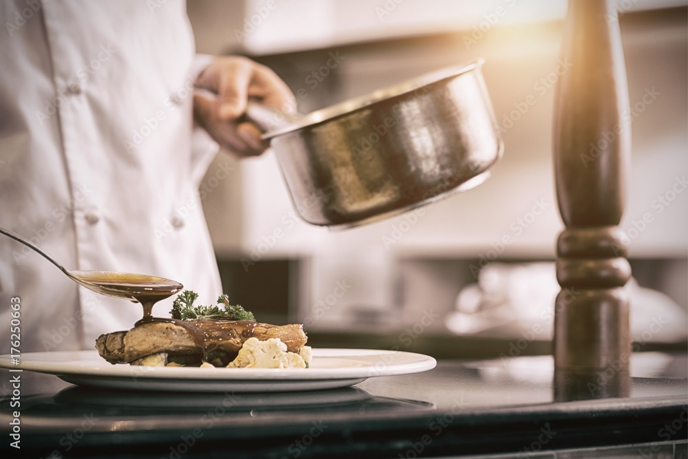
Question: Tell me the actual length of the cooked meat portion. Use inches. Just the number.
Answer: 5.0

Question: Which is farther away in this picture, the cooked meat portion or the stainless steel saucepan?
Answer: stainless steel saucepan

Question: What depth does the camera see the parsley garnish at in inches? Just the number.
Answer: 28.4

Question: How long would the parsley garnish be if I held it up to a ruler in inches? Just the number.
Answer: 2.1

